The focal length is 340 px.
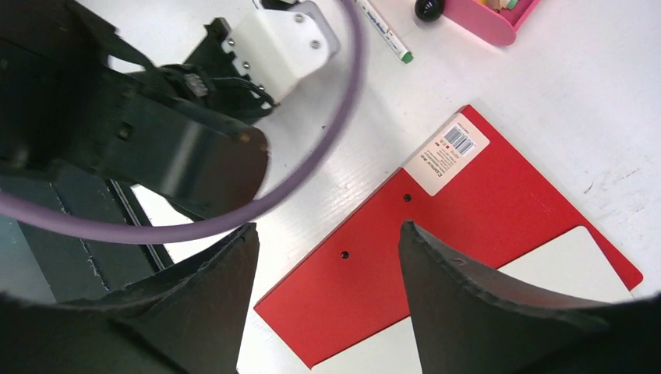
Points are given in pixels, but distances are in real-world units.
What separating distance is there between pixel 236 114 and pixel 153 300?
213 millimetres

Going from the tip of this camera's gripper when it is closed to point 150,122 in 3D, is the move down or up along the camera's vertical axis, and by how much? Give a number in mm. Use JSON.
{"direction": "up", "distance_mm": 49}

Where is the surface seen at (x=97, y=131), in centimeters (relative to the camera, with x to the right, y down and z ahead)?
(-11.3, -2.8, 16.1)

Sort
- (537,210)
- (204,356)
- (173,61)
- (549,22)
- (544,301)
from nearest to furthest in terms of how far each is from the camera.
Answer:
(544,301) < (204,356) < (537,210) < (549,22) < (173,61)

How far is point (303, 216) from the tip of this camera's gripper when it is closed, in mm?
226

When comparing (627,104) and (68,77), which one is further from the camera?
(627,104)

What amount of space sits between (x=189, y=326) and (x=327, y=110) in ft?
1.066

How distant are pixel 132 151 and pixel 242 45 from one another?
12.4 cm

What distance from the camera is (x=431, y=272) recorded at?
0.332 feet

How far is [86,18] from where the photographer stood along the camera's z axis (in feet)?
0.508

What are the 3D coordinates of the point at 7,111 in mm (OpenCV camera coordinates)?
(-130, -31, 134)

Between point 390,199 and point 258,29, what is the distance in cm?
19.9

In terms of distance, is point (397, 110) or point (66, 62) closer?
point (66, 62)

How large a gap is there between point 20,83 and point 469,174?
13.05 inches

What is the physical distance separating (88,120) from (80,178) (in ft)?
1.056

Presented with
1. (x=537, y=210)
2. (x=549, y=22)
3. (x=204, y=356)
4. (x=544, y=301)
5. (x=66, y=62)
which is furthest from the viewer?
(x=549, y=22)

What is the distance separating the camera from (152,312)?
2.43 inches

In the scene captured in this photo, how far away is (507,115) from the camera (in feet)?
1.149

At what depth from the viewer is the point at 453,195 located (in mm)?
336

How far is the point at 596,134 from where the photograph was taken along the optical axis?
0.336 metres

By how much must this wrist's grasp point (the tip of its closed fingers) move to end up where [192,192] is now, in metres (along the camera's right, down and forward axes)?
(-0.061, -0.017, 0.003)

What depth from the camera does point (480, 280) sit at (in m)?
0.082

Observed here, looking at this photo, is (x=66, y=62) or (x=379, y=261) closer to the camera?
(x=66, y=62)

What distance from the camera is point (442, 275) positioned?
0.300 ft

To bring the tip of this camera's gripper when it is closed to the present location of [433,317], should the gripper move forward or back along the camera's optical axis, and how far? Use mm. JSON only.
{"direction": "back", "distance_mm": 50}

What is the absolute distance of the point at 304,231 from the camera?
372 mm

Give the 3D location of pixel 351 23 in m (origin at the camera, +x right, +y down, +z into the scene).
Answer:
(0.023, -0.186, 0.374)
